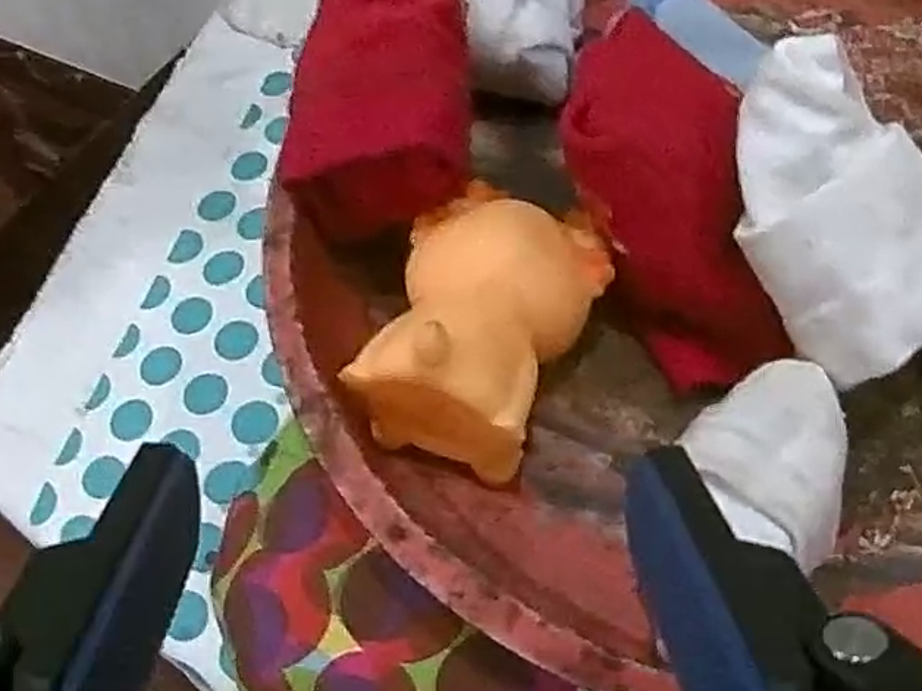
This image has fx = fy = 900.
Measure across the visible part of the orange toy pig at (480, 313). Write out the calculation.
Real size ≈ 7.3 cm
Endpoints: (415, 447), (535, 204)
Size in the image = √((535 − 415)² + (447 − 204)²) = 271 px
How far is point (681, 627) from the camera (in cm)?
9.0
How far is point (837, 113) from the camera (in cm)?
19.8
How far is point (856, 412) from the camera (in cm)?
23.1
